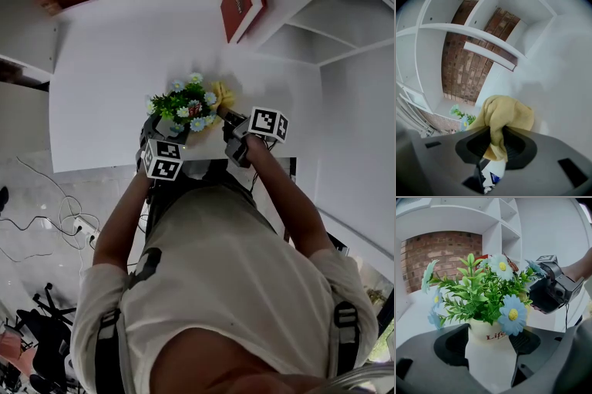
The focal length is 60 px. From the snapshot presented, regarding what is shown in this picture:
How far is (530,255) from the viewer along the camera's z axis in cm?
43.3

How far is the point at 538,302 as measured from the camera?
0.144 m

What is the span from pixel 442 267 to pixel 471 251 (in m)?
0.299

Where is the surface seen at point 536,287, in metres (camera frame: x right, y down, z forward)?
(0.108, -0.022, 0.129)

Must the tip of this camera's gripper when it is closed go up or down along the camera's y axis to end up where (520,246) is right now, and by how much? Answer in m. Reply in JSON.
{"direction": "up", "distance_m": 0.516}

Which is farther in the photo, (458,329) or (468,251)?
(468,251)

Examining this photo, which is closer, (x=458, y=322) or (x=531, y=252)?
(x=458, y=322)

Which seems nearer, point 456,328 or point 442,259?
point 456,328

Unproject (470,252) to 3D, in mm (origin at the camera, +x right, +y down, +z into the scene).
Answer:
(-222, -423, 446)

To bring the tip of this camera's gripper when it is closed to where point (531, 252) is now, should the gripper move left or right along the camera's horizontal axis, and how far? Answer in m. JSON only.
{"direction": "right", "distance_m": 0.357}

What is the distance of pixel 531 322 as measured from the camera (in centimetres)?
18.7

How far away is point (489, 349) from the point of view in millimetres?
116

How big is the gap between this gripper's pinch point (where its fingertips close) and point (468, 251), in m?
0.621

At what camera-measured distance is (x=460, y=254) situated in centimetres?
40.6

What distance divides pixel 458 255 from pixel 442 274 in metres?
0.219

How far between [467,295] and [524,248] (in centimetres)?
67.2

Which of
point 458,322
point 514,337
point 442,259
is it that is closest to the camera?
point 514,337

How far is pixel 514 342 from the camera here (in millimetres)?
68

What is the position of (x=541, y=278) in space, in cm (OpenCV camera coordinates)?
(12.1, -4.3, 12.1)

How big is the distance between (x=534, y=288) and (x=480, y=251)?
628mm

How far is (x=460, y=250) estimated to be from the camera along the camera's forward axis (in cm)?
39.2

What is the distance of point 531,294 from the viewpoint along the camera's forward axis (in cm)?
14.2

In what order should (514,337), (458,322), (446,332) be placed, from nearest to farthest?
(446,332) < (514,337) < (458,322)

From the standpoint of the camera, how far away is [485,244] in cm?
38.9

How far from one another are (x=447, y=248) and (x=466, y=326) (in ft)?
2.008

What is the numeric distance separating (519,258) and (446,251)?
661 millimetres

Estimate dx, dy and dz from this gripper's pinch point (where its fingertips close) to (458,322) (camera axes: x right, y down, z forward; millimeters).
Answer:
(-121, 43, 59)
